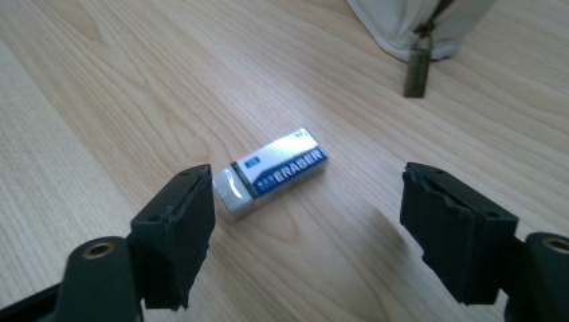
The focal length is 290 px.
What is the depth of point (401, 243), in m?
0.107
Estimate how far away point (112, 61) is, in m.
0.154
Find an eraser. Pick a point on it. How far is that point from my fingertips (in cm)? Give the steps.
Where the fingertips would meet: pixel (307, 177), depth ≈ 11.2 cm
Eraser: pixel (289, 158), depth ≈ 11.1 cm
Forward = object depth − fingertip depth = 11.1 − 11.2 = -0.1 cm
Right of the fingertips ≈ -0.7 cm
Down from the fingertips ≈ -0.7 cm
Distance = √(forward² + right² + down²) = √((-0.1)² + (-0.7)² + (-0.7)²) = 1.0 cm
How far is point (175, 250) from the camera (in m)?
0.063
